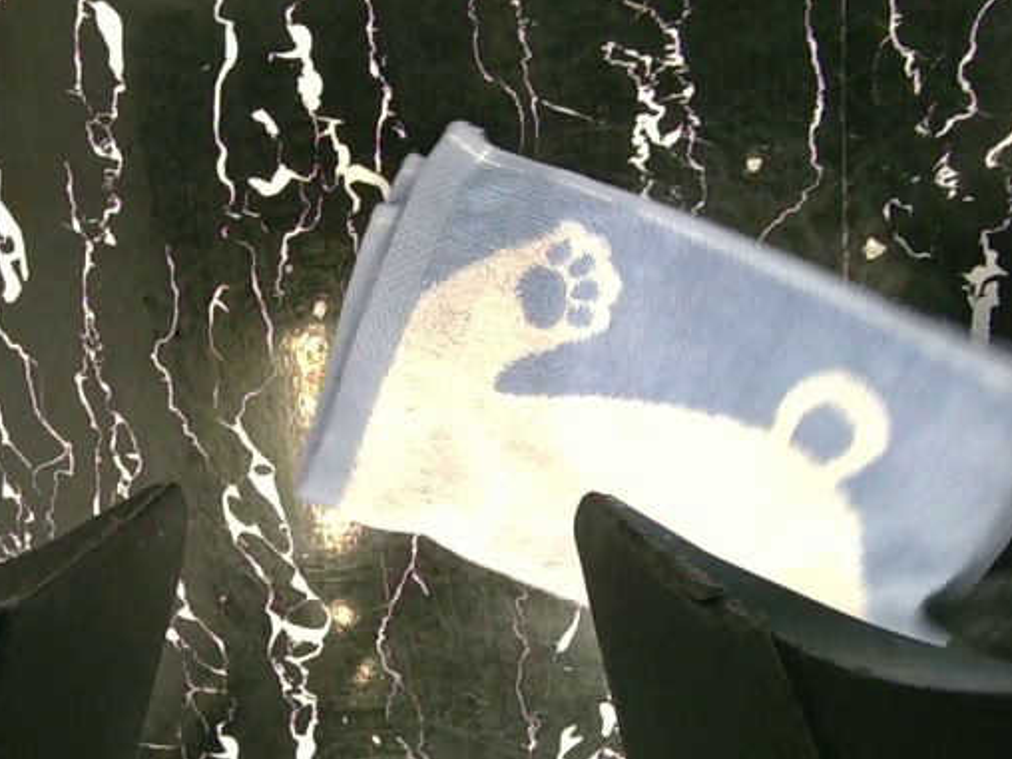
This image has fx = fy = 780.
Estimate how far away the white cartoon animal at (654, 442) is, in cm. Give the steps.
Actual size ≈ 16.5 cm
Endpoints: (400, 348), (859, 519)
Size in the image = √((859 − 400)² + (519 − 348)²) = 490 px
Depth = focal length × actual size ÷ size in the image = 780 × 16.5 ÷ 490 = 26.3 cm
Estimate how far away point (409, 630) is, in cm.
30.6
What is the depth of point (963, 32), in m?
0.240
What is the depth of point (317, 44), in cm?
26.6
